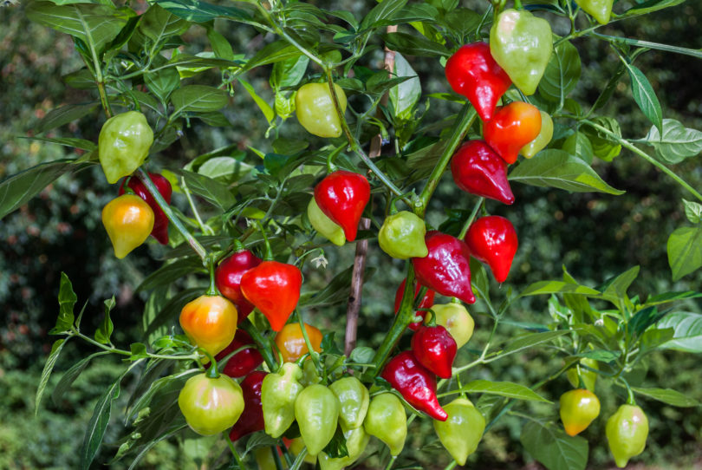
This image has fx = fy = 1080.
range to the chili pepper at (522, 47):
36.3 centimetres
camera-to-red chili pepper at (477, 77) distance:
37.8 centimetres
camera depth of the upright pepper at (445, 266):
39.7 centimetres
